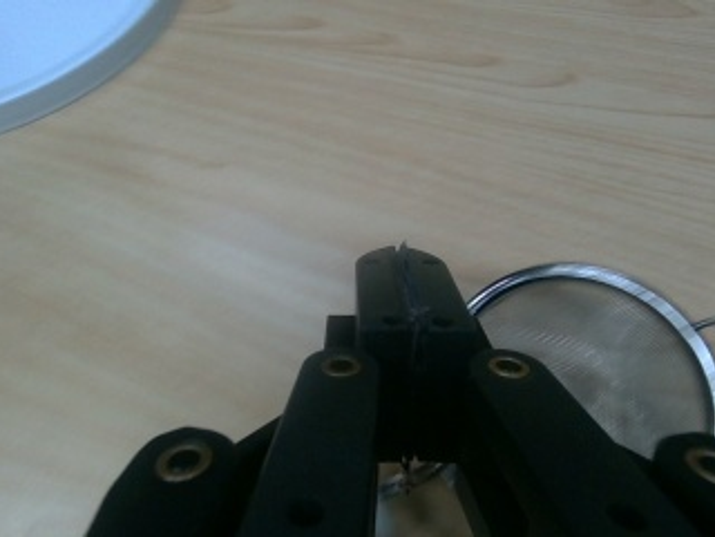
Estimate the camera's range to pixel [52, 278].
It's 17 centimetres away.
Checking: how far is pixel [112, 151] from my camera right now?
19 centimetres from the camera.
What's the range from the camera to pixel [512, 135]?
Approximately 19 centimetres.
dist pixel [445, 57] to pixel [193, 249]?
Close to 14 centimetres.
For this image, determine the depth of pixel [445, 57].
Its depth is about 22 centimetres.
